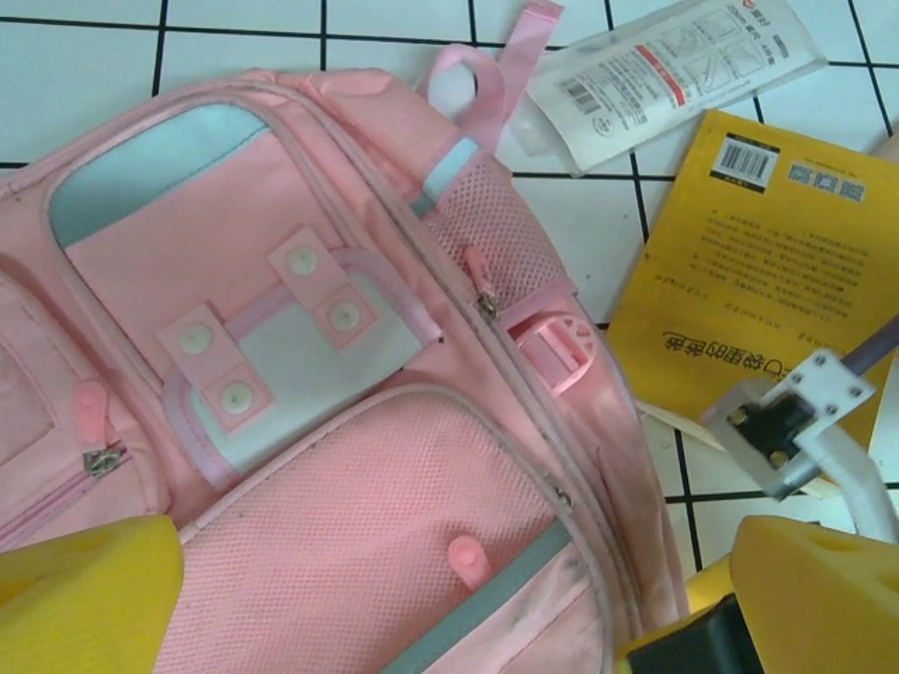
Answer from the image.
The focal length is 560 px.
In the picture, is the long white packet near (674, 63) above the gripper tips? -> Yes.
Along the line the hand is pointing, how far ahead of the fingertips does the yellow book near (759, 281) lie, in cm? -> 23.7 cm.
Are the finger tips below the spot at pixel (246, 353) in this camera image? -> Yes.
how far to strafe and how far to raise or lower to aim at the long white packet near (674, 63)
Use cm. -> Right: 15.5 cm; up: 7.4 cm.
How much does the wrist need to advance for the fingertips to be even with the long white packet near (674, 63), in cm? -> 36.2 cm.
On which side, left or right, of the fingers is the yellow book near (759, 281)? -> Right.
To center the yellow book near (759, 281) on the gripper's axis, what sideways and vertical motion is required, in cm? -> Right: 18.0 cm; down: 4.1 cm.
